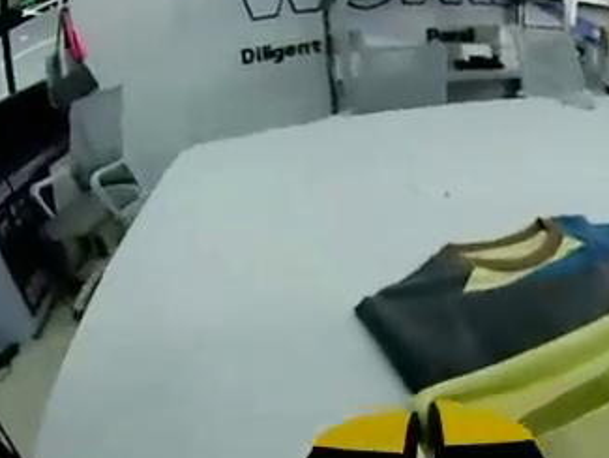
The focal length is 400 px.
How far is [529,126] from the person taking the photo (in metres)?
0.76

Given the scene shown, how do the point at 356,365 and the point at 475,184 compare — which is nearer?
the point at 356,365

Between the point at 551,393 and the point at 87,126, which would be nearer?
the point at 551,393

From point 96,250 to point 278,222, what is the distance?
187.2 centimetres

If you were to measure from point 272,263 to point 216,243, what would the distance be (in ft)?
0.35

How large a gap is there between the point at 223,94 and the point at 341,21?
3.193 feet

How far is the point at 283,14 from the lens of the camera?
7.758 feet

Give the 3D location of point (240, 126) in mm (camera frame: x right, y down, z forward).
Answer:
(-452, -675, 2618)

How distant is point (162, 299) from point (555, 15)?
3468 mm

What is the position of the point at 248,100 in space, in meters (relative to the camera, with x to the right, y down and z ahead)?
(-0.405, -0.840, 2.558)

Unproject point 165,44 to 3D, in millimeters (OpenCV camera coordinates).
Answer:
(-971, -1159, 2295)

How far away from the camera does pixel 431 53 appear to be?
1.83 meters

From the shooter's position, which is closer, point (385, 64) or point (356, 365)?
point (356, 365)

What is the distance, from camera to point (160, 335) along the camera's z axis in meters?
0.36

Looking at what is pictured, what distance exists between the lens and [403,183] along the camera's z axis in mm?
576

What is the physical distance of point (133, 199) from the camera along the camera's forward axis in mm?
1858

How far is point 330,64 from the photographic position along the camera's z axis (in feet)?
8.34

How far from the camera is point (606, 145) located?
1.982 ft

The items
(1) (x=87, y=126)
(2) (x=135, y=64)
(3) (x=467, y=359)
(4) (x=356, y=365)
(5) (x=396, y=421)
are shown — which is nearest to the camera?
(5) (x=396, y=421)

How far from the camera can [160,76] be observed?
7.784 ft

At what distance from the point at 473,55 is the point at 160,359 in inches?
101.96

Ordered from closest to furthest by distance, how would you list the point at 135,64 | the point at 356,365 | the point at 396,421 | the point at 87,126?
the point at 396,421 < the point at 356,365 < the point at 87,126 < the point at 135,64

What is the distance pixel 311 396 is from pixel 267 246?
0.23 meters
